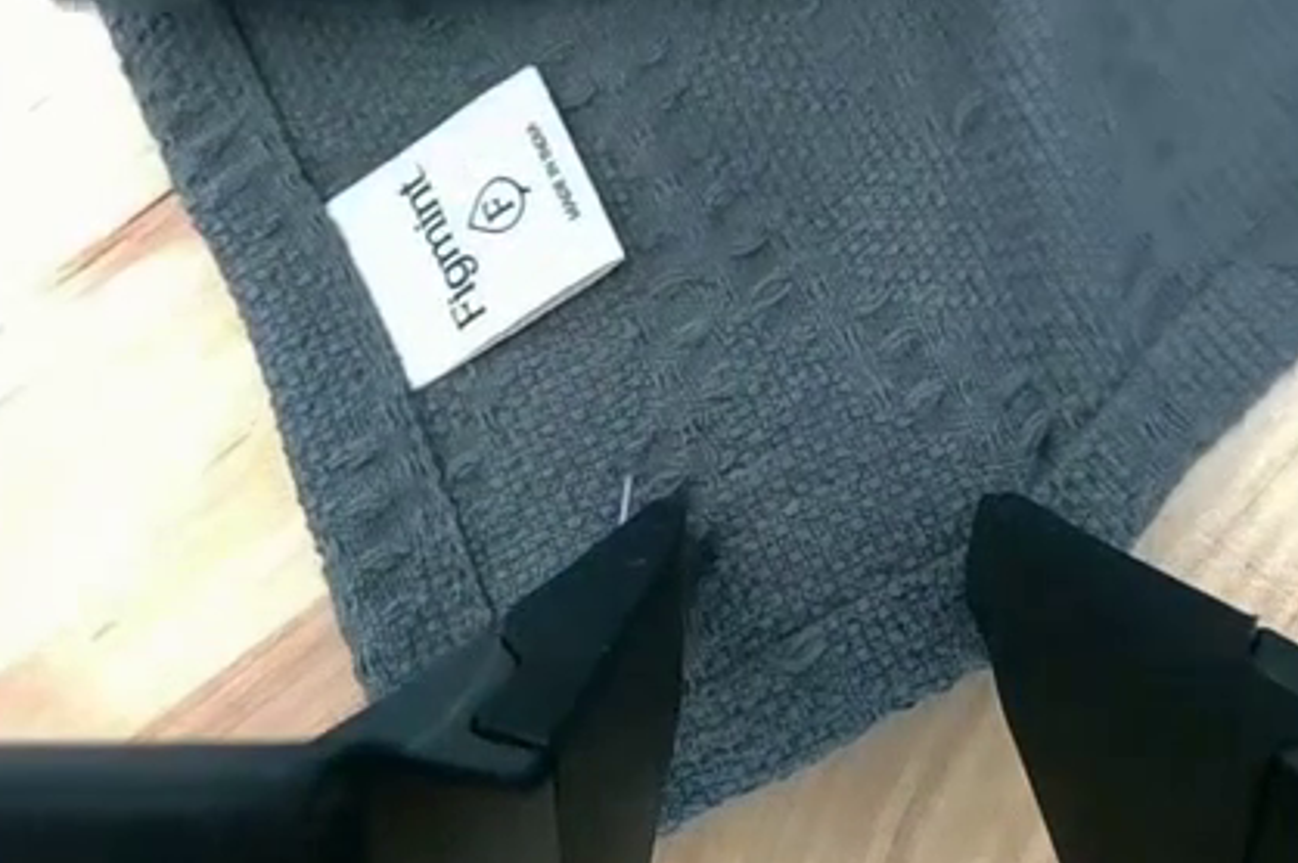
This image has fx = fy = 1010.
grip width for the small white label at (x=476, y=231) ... 2.9 cm.
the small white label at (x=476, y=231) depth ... 11.3 cm.
